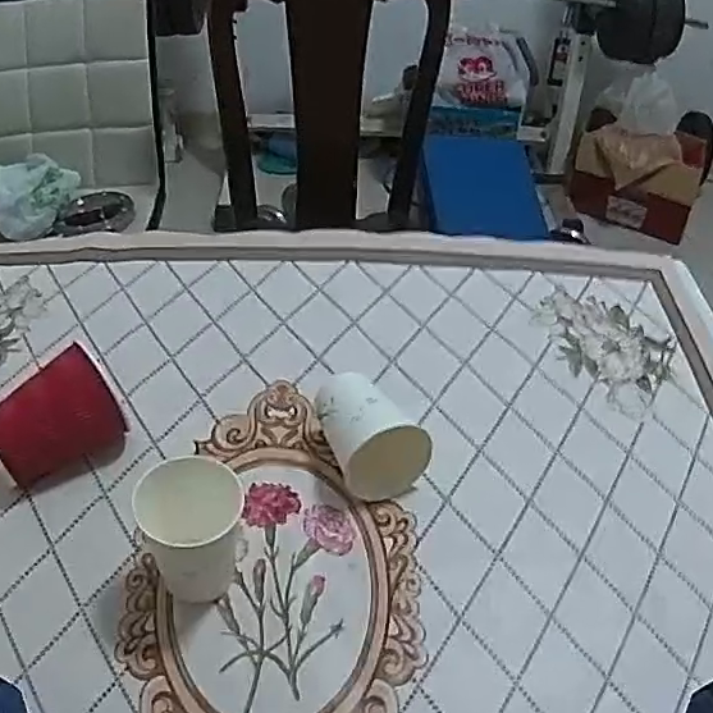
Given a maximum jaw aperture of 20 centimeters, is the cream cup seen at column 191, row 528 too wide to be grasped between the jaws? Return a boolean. False
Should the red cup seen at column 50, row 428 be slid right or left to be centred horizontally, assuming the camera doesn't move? right
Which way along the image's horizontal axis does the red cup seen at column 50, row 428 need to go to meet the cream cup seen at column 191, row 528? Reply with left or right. right
